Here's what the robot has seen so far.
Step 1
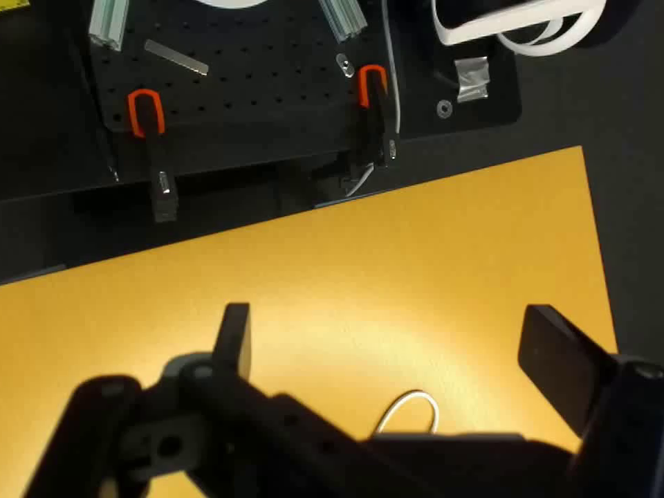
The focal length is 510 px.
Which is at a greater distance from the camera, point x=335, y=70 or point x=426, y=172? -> Looks like point x=426, y=172.
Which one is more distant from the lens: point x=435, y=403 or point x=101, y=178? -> I think point x=435, y=403.
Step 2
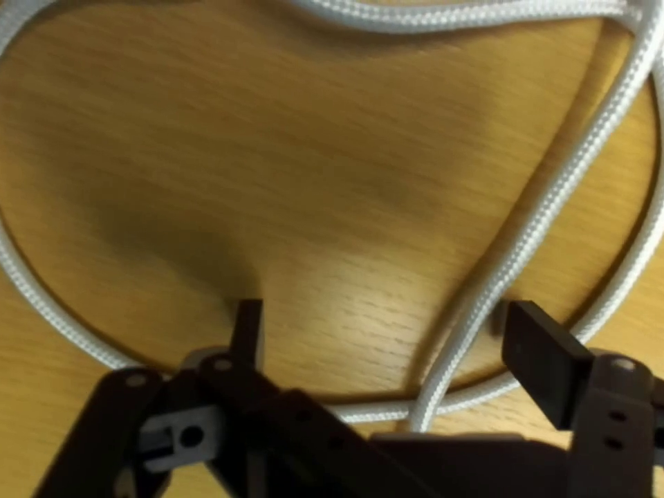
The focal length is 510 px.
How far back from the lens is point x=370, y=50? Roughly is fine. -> Roughly 14 cm.
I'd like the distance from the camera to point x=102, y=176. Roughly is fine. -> 15 cm or so.
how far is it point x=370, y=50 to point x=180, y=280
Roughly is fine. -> I get 9 cm.
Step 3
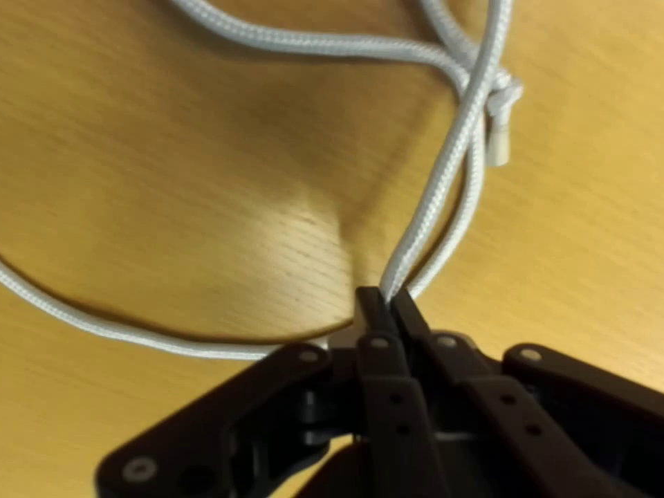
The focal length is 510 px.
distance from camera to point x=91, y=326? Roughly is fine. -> It's roughly 20 cm from the lens.
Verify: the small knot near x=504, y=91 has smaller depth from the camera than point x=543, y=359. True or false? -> false
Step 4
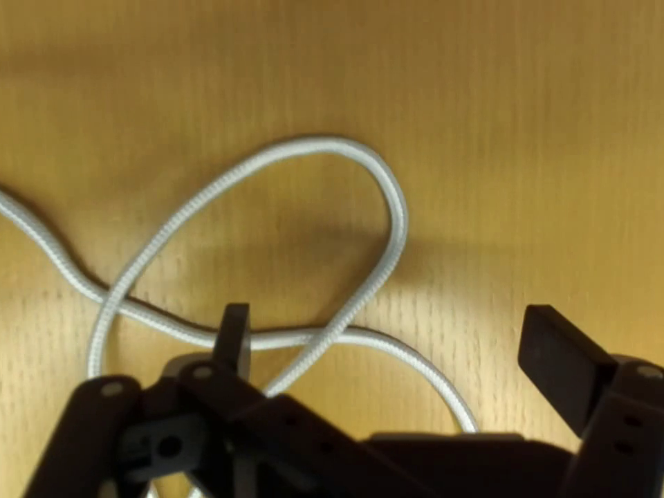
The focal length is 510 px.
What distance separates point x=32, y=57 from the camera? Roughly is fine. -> Approximately 18 cm.
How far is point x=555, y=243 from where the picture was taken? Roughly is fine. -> Its depth is about 22 cm.
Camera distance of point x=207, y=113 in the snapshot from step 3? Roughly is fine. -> 17 cm, roughly.
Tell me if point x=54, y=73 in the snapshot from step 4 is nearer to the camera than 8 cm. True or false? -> false
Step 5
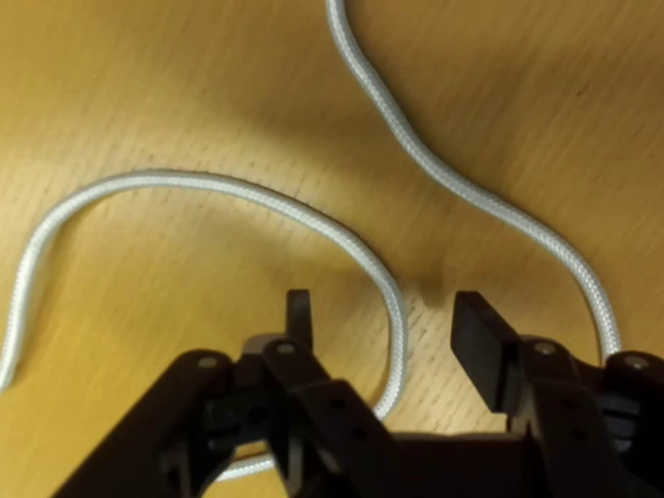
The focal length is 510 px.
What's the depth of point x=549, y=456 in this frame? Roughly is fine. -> I'd estimate 8 cm.
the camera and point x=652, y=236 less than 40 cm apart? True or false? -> true
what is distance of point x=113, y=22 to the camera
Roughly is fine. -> Its depth is about 18 cm.
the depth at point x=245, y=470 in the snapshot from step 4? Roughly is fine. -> I'd estimate 9 cm.
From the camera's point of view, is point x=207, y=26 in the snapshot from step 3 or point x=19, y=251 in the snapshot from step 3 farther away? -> Point x=19, y=251 in the snapshot from step 3 is more distant.
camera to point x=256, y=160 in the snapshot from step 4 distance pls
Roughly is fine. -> I'd say 20 cm.
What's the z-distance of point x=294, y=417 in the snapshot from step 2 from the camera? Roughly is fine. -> It's about 9 cm away.
